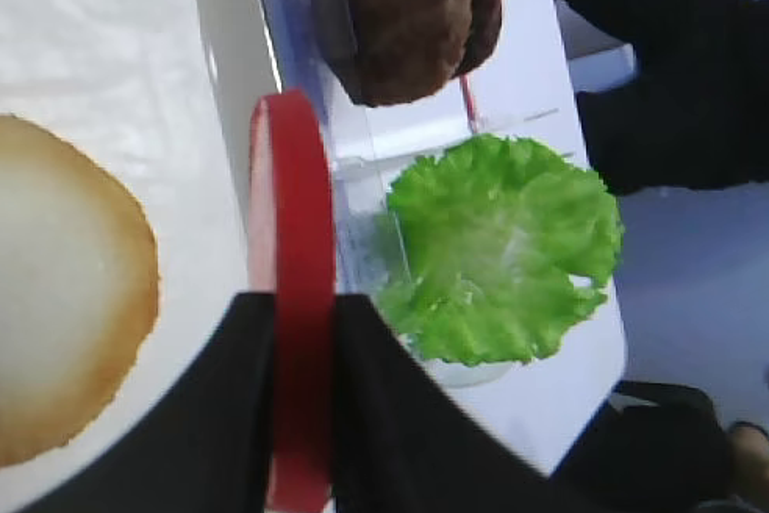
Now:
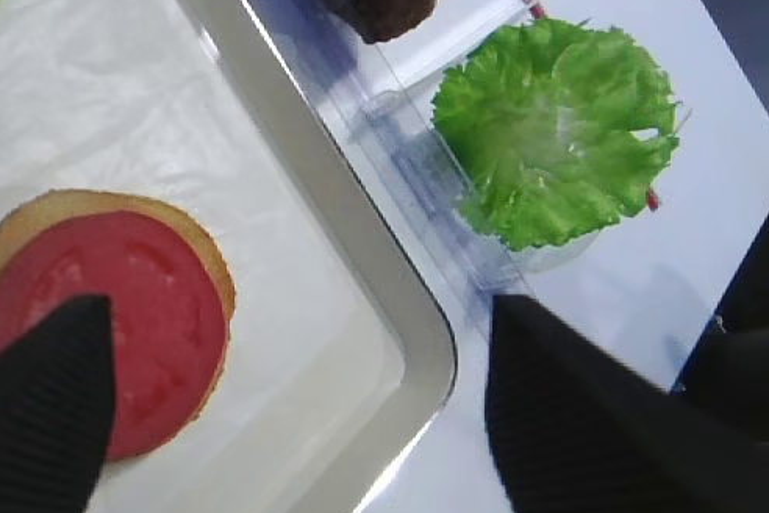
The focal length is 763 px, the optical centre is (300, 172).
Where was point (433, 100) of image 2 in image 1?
[392, 183]
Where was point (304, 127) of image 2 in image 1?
hidden
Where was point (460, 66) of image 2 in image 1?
[433, 158]
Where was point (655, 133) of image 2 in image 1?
[588, 284]
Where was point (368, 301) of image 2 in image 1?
hidden
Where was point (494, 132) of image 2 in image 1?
[443, 233]
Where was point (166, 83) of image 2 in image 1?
[155, 59]
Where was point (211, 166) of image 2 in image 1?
[171, 162]
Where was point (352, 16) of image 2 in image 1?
[347, 71]
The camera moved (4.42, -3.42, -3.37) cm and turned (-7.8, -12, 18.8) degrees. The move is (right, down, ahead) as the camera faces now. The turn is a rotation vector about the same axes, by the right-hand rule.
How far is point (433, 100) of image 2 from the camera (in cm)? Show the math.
In image 1: (392, 183)
Lens distortion: small
Corrected for the turn = (392, 183) rotated by (7.8, 12, -18.8) degrees = (541, 19)
Parallax in x = 541 - 433 = 108 px
Pixels from centre = 541 - 300 = 241 px
Depth = (focal length * move right - pixels from centre * move ahead) / parallax = (763 * 4.42 - 241 * (-3.37)) / 108 = (3372.46 - (-812.17)) / 108 = 4184.63 / 108 = 38.7 cm
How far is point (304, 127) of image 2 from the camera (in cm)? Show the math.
In image 1: hidden, so can't triangulate
Depth: about 33.9 cm
